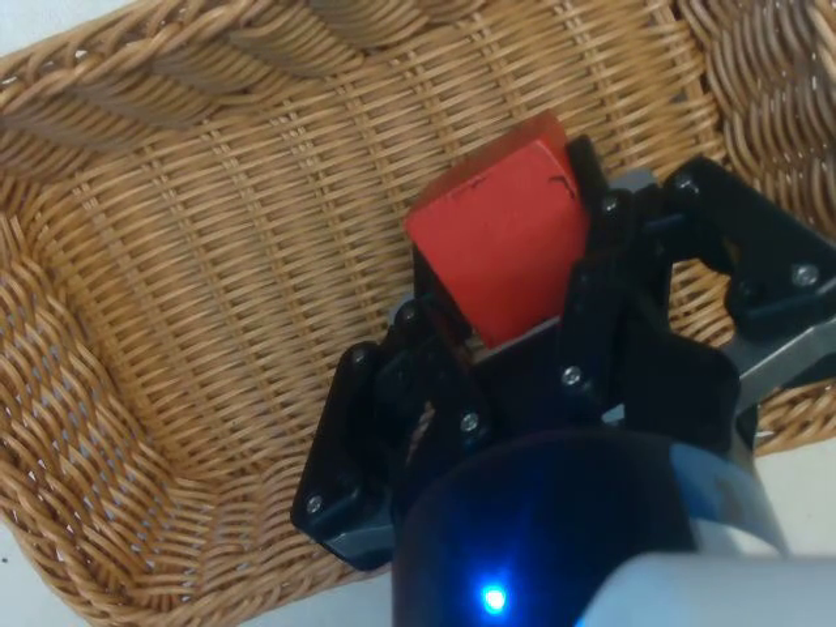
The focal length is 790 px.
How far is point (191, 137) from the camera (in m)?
0.280
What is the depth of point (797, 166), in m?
0.248
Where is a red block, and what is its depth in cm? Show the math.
Pixel: (500, 225)
Opposite edges: (443, 282), (578, 192)
Span in the image = sqrt((578 - 443)^2 + (282 - 192)^2) = 162 px
True span: about 4.0 cm
Depth = focal length * true span / span in the image = 790 * 4.0 / 162 = 19.5 cm
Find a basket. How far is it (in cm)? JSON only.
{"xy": [216, 162], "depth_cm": 28.2}
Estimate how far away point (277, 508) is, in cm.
30.0
